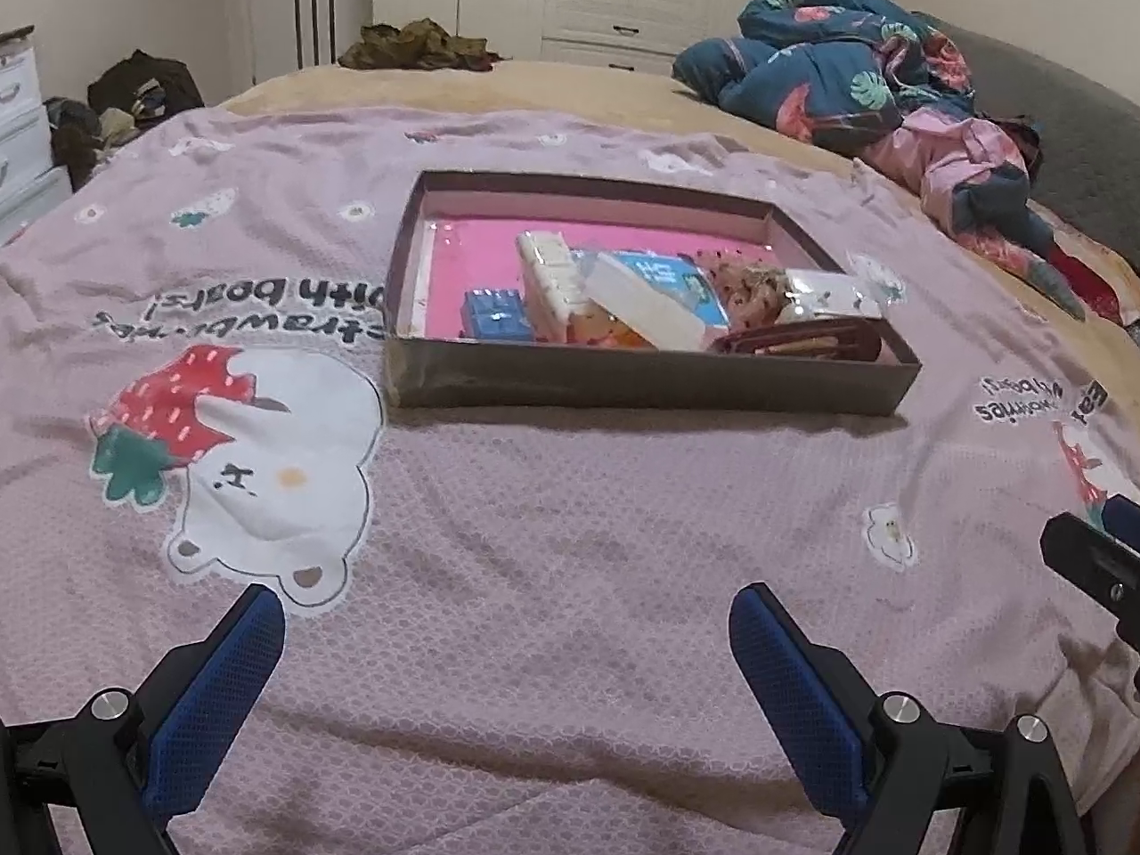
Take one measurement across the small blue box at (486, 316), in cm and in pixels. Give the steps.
Actual span ≈ 3.2 cm
Edges: (461, 316), (526, 316)
Apparent span = 526 - 461 = 65 px
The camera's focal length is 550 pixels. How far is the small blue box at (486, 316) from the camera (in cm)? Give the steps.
Distance from the camera = focal length · actual span / apparent span = 550 · 3.2 / 65 = 27.1 cm
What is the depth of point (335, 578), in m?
0.178
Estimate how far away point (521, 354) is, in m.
0.234
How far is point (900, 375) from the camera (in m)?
0.254
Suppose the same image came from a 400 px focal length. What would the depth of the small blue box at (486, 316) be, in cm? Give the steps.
Distance from the camera = focal length · actual span / apparent span = 400 · 3.2 / 65 = 19.7 cm
